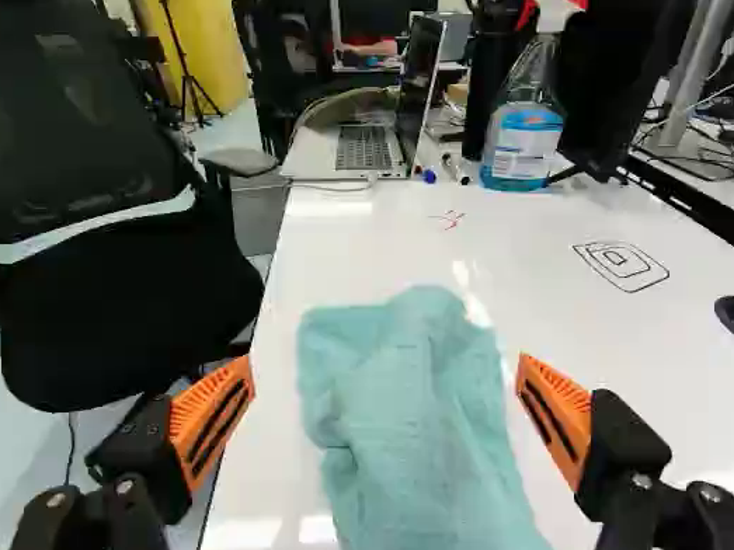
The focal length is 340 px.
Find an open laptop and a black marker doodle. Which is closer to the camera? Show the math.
Open laptop: pixel (364, 149), depth ≈ 67.5 cm
Black marker doodle: pixel (623, 265), depth ≈ 40.4 cm
Compare the depths: 40.4 < 67.5
Closer: black marker doodle
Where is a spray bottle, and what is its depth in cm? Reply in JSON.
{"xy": [524, 143], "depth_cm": 50.9}
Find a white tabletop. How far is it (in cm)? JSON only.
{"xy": [598, 362], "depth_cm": 29.5}
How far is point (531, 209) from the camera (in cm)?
51.2
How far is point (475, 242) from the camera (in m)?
0.445
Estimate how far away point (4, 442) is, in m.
0.990
